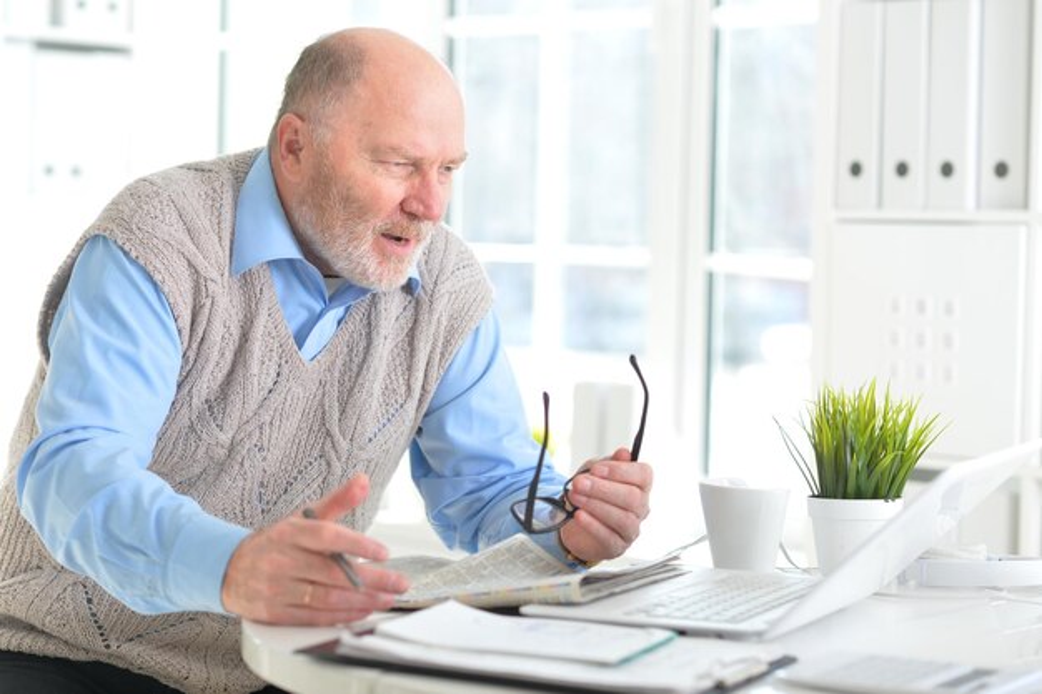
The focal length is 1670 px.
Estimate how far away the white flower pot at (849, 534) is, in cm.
182.4
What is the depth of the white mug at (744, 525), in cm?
184.1
